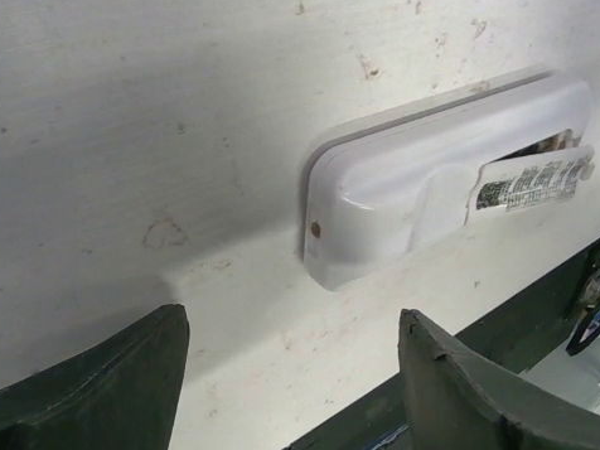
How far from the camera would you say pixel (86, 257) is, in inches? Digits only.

5.1

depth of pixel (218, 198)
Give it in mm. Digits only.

145

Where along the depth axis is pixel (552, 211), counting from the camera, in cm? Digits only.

29.9

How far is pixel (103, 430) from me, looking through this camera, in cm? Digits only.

9.0

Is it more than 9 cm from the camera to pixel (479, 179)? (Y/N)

Y

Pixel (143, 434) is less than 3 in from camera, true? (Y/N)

N

